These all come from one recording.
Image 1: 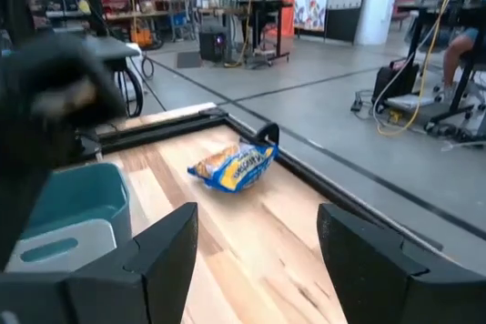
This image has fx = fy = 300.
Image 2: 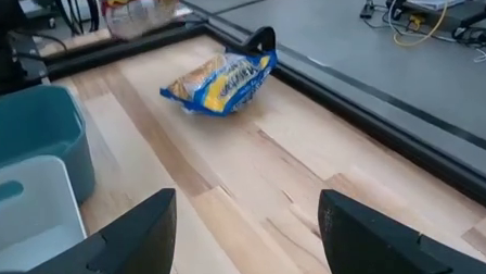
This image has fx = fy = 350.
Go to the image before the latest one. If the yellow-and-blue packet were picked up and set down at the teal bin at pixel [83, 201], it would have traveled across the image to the left.
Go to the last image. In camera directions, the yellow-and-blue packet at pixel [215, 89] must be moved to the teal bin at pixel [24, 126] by 238mm left, 47mm down and 16mm back.
